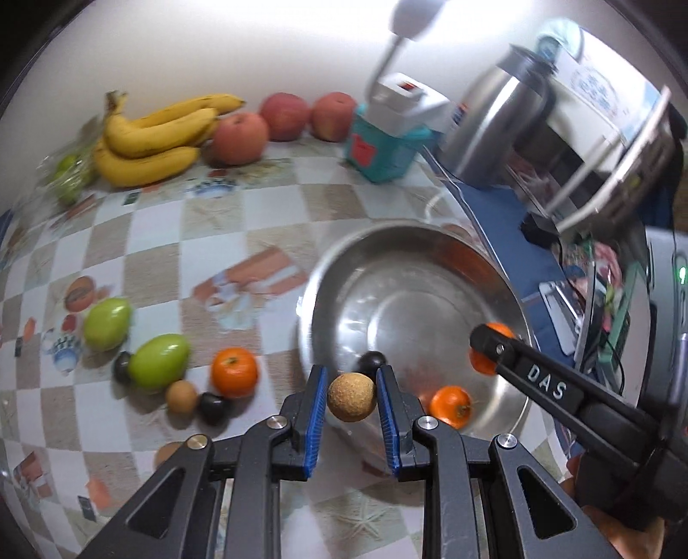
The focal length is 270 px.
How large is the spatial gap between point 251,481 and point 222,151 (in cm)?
32.0

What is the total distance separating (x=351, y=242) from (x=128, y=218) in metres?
0.254

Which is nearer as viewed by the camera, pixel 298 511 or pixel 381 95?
pixel 298 511

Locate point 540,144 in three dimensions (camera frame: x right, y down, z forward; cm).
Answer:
(56.5, -46.5, 51.7)

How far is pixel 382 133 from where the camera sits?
0.249 metres

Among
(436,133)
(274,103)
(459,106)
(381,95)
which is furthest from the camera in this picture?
(436,133)

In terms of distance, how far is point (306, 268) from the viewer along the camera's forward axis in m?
0.238

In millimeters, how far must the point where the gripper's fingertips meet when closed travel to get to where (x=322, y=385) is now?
26

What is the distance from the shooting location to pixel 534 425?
0.223 meters

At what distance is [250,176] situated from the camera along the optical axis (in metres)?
0.272

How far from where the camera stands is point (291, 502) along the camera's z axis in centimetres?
15.2

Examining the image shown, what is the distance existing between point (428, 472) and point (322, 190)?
0.955 ft

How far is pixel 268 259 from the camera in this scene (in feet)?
0.761

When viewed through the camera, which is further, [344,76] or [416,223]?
[344,76]

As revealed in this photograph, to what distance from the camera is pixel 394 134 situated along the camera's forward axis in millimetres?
232

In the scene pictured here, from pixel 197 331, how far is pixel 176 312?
2.7 cm

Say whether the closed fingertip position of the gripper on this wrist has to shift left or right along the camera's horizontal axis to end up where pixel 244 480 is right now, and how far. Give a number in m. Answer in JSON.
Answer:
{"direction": "left", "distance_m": 0.027}

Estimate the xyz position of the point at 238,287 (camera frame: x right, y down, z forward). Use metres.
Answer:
(-0.095, -0.014, 0.214)

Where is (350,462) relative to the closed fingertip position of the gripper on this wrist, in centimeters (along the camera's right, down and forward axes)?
(0.2, 8.8, 4.6)

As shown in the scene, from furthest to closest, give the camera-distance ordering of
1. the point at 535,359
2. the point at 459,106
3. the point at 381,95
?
the point at 459,106 > the point at 381,95 > the point at 535,359

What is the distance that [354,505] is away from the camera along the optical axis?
0.160 m

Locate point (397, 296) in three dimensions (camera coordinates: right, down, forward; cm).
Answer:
(4.7, -0.6, 25.0)

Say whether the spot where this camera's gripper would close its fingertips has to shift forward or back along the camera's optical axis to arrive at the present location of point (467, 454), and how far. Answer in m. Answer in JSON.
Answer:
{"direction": "back", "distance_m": 0.062}

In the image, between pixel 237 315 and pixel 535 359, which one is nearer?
pixel 535 359

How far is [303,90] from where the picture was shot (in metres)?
0.319

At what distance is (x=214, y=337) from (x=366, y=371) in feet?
0.403

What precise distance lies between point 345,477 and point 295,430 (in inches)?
5.15
